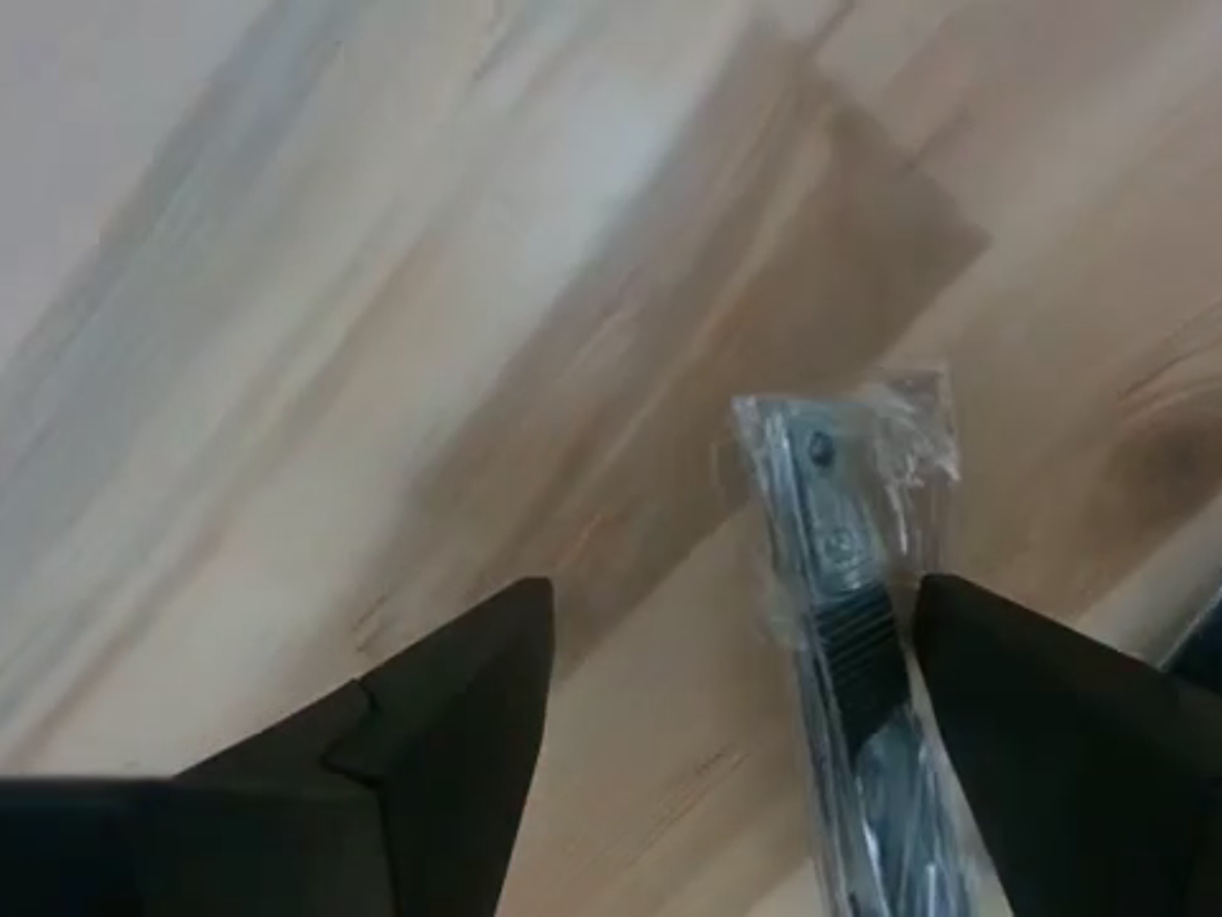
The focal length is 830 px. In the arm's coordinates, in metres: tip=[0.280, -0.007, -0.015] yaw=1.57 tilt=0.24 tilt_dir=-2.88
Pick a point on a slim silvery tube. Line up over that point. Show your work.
Slim silvery tube: pixel (838, 551)
Going straight down, the gripper lands at: (751, 607)
Error right in the picture ≈ 0.011 m
Error up in the picture ≈ 0.009 m
Picture right, in the arm's axes = (cos(yaw), sin(yaw)) = (cos(1.57), sin(1.57)) = (0.001, 1.000)
Picture up, in the arm's axes = (-sin(yaw), cos(yaw)) = (-1.000, 0.001)
Move = error right × picture right + error up × picture up = 0.011 × (0.001, 1.000) + 0.009 × (-1.000, 0.001) = (-0.009, 0.011) m
New position = tip + move = (0.280, -0.007) + (-0.009, 0.011) = (0.271, 0.004) m
Distance to move = √((-0.009)² + 0.011²) = 0.014 m
Lined up to begin with (within 0.02 m)? 0.014 < 0.02, so yes
